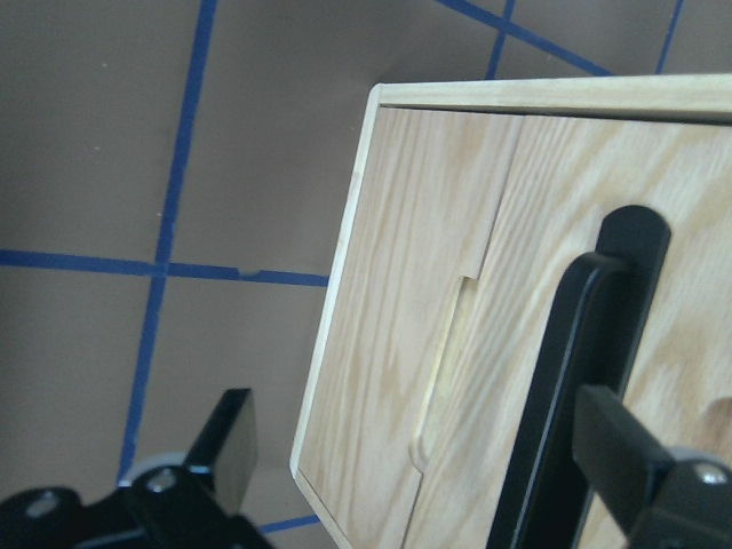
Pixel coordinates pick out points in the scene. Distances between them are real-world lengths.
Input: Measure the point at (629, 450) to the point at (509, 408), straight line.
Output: 0.146 m.
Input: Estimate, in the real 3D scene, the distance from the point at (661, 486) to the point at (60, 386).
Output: 0.361 m.
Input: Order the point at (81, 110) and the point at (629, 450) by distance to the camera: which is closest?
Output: The point at (629, 450).
